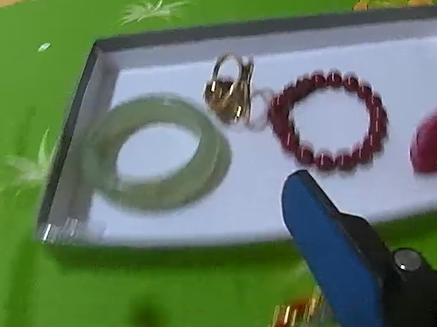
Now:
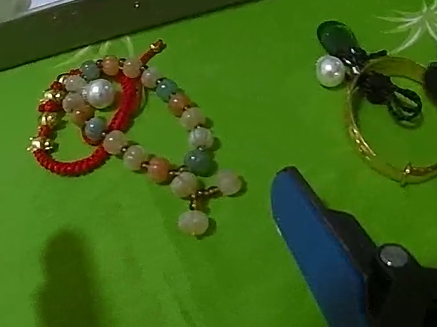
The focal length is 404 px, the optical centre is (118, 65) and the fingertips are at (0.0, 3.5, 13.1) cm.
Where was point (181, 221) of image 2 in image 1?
out of view
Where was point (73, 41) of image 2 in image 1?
[301, 260]
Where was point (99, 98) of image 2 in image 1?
out of view
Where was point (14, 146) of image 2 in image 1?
out of view
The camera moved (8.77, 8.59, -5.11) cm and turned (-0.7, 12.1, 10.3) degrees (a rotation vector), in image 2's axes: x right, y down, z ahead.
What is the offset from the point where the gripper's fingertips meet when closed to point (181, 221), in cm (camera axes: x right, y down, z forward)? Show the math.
In image 1: out of view, so can't triangulate
Estimated depth ≈ 12.8 cm
Right of the camera ≈ 2.1 cm
Down from the camera ≈ 5.3 cm
From the fingertips = (right, down, depth) − fingertips = (2.1, 5.3, 12.8) − (0.0, 3.5, 13.1) = (2.1, 1.8, -0.3) cm
Between the fingers? maybe
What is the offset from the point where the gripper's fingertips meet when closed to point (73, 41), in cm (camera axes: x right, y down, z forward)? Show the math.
In image 1: (301, 260)
Lens distortion: too large to triangulate
Estimated depth ≈ 22.5 cm
Right of the camera = (x − centre x) × depth / focal length = (73 − 118) × 22.5 / 404 = -2.5 cm
Down from the camera = (y − centre y) × depth / focal length = (41 − 65) × 22.5 / 404 = -1.3 cm
From the fingertips = (right, down, depth) − fingertips = (-2.5, -1.3, 22.5) − (0.0, 3.5, 13.1) = (-2.5, -4.8, 9.4) cm
Between the fingers? no
